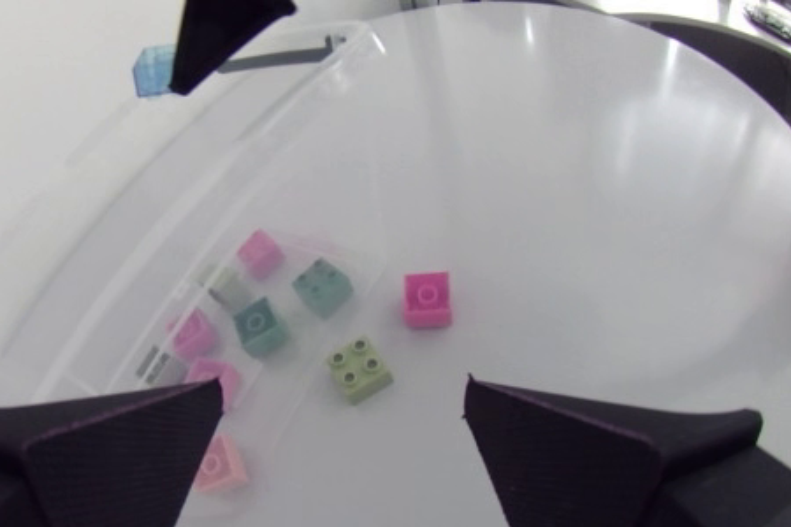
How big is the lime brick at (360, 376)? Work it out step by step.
Actual size ≈ 3.4 cm
Edge pixels: (343, 348), (371, 393)
Size in pixels = √((371 - 343)² + (393 - 348)²) = 53 px
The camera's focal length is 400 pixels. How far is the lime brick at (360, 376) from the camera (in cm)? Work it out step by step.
Distance = focal length × actual size / size in pixels = 400 × 3.4 / 53 = 25.7 cm
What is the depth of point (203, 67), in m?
0.213
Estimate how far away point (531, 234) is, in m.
0.287
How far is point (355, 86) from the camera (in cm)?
50.9
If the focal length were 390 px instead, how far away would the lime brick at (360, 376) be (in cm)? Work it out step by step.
Distance = focal length × actual size / size in pixels = 390 × 3.4 / 53 = 25.0 cm
